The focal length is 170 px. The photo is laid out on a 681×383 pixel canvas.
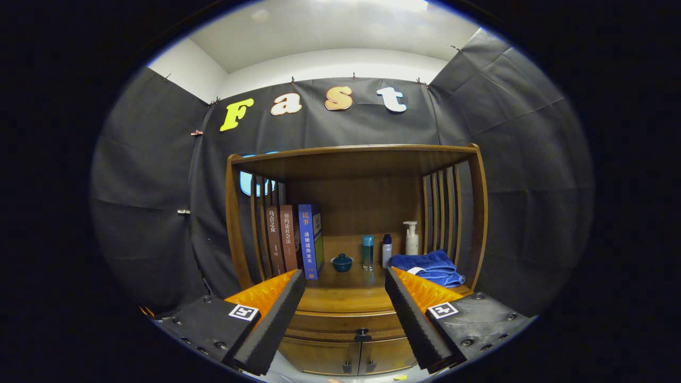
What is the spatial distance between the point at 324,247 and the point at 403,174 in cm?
43.3

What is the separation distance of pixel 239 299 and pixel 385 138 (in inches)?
41.07

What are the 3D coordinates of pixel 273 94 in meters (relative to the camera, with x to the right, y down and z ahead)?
(-0.501, -0.850, 0.947)

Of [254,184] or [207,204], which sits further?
[207,204]

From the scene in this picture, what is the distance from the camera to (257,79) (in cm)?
97.6

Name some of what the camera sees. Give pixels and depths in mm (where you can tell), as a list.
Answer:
- little bottles (386,250): 552 mm
- shelf (351,155): 304 mm
- black-and-white square sign (244,311)
- blue book (307,240): 486 mm

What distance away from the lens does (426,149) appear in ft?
0.91

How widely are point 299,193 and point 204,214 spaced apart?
2.690 ft

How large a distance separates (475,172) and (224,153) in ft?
4.19

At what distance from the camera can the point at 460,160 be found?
349mm

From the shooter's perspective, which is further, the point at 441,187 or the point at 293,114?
the point at 293,114

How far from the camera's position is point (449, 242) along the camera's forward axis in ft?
1.48

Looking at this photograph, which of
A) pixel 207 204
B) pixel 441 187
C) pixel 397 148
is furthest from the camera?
pixel 207 204

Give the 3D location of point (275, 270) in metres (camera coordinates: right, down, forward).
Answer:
(-0.205, 0.248, 0.456)

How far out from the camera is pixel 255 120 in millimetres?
936

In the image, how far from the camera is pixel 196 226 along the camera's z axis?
882mm

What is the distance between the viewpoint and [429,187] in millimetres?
616

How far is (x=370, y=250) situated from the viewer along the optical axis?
0.56 metres
